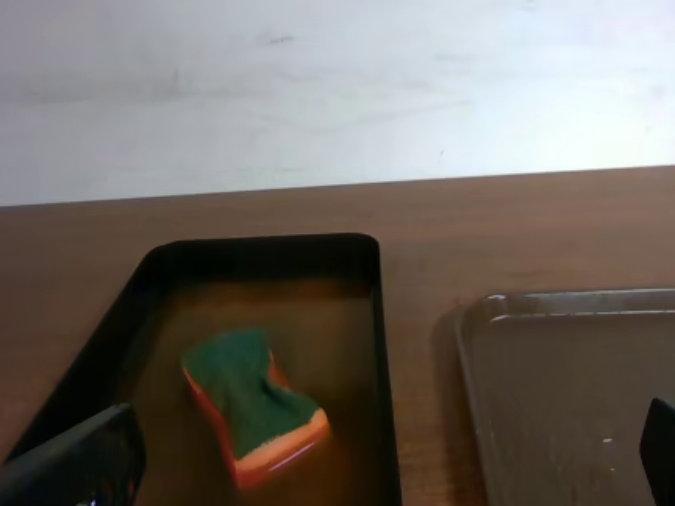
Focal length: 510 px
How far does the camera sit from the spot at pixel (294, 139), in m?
The distance between the lens and the spot at pixel (294, 139) is 0.601 meters.
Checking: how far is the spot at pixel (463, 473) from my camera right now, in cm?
Along the camera's viewing axis, the spot at pixel (463, 473) is 27.0 centimeters out.
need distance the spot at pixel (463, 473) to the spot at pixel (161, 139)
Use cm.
The spot at pixel (463, 473) and the spot at pixel (161, 139) are 49.0 centimeters apart.
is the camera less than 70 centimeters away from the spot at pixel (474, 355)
Yes
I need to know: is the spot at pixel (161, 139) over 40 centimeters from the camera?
Yes
